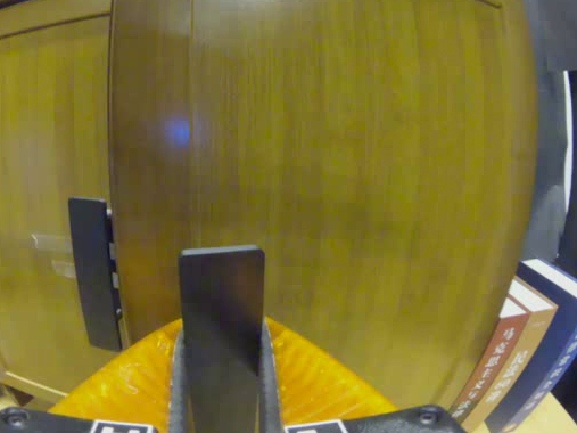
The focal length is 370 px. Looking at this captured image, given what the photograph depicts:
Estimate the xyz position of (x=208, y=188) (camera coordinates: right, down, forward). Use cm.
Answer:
(-3.8, -1.5, 17.4)

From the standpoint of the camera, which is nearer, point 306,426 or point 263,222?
point 306,426

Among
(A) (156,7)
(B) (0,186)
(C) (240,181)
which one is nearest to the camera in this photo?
(A) (156,7)

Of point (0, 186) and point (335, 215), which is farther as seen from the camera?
point (0, 186)

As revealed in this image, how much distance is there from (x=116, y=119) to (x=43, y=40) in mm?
188

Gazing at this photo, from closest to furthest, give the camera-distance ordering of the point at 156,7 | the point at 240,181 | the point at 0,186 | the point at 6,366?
1. the point at 156,7
2. the point at 240,181
3. the point at 0,186
4. the point at 6,366

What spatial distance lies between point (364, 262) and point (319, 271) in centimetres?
2.9

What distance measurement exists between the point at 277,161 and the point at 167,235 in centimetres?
6.9

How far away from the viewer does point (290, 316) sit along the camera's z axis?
0.677 ft

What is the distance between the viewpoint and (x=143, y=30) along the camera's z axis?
0.129m

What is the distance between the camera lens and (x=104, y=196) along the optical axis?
9.94 inches

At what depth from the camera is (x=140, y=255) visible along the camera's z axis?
149mm

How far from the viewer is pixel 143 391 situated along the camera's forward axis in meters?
0.093

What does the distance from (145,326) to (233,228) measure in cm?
7.1

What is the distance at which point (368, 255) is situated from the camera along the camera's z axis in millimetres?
213

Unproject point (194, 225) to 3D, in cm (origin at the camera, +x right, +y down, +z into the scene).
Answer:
(-4.5, 0.5, 17.1)

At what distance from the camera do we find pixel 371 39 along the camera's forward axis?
0.178m

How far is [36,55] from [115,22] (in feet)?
0.555

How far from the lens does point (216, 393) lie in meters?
0.134

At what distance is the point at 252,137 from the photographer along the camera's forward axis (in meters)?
0.176

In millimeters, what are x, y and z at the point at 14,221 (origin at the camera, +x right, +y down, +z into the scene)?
(-245, 11, 264)

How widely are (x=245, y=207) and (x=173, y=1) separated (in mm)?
120

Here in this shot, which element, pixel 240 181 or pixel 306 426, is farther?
pixel 240 181
